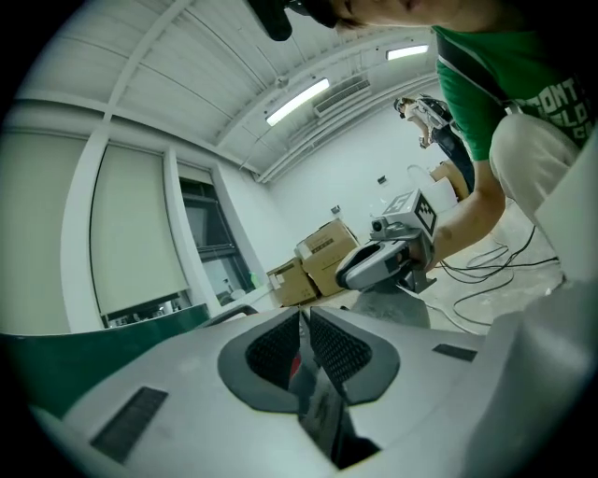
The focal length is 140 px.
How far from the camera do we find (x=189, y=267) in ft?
3.33

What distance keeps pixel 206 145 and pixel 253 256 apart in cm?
182.0

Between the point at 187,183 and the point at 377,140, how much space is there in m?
3.41

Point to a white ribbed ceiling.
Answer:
(187,65)

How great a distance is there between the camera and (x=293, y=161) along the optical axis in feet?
9.50

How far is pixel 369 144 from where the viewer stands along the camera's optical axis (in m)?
2.36

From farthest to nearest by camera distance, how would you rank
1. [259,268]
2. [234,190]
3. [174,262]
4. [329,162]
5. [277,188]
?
[277,188] > [329,162] > [234,190] > [259,268] > [174,262]

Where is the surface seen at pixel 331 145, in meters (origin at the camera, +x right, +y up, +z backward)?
(0.647, 2.001, -2.657)

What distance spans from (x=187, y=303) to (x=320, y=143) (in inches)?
135.65

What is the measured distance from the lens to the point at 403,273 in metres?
0.19

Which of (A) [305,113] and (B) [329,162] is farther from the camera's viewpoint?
(B) [329,162]

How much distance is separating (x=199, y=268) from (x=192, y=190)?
1283 mm

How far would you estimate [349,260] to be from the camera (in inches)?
8.09

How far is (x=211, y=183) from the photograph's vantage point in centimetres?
192.0

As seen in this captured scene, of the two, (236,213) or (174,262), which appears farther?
(236,213)

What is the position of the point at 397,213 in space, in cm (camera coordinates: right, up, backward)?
(14.8, 3.9, -19.0)

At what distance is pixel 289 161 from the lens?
2.73 meters

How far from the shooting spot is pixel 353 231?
2638mm
